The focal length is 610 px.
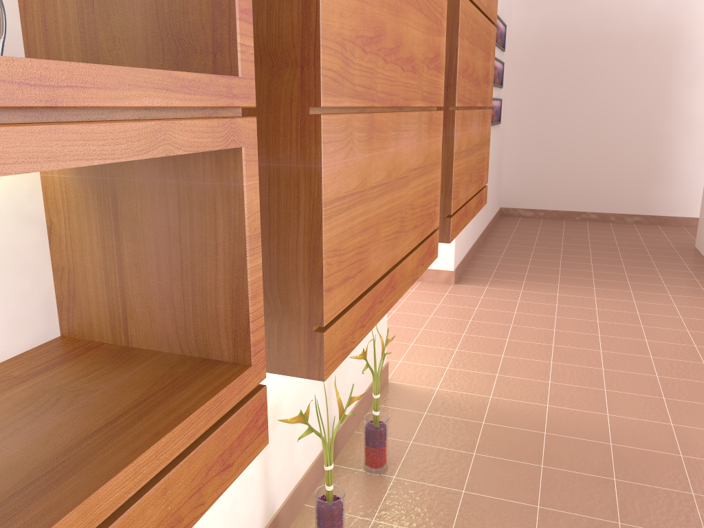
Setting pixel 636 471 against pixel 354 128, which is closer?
pixel 354 128

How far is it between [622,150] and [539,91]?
1.08 m

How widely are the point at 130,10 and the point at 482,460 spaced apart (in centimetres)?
195

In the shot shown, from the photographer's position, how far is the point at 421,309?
12.6 ft

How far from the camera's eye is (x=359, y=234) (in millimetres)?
1103

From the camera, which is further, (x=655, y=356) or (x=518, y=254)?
(x=518, y=254)

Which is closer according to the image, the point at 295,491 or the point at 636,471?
the point at 295,491

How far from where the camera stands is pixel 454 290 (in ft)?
13.9

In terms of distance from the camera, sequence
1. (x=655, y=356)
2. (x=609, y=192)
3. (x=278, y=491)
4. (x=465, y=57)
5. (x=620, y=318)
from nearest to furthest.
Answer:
1. (x=278, y=491)
2. (x=465, y=57)
3. (x=655, y=356)
4. (x=620, y=318)
5. (x=609, y=192)

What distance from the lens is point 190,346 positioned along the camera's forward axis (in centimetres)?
78

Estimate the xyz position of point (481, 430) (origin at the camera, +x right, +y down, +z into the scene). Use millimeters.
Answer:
(511, 655, 2406)

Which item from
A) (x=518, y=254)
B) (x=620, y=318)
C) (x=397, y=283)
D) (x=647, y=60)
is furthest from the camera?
(x=647, y=60)

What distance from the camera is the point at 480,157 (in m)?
2.49

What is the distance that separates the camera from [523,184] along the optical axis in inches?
273

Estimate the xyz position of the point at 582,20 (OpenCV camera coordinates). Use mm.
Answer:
(2404, -2533, 6354)

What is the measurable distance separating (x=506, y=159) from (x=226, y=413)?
6.65 m

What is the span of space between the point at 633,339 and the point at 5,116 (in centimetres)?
345

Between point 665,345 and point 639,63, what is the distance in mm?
4124

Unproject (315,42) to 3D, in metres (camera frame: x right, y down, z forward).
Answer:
(-0.05, -0.31, 0.87)

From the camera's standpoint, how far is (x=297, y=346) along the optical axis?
3.28 feet

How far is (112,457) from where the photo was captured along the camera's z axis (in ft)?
1.82

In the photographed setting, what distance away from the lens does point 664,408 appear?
2.57 metres

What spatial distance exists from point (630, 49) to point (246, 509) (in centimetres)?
632
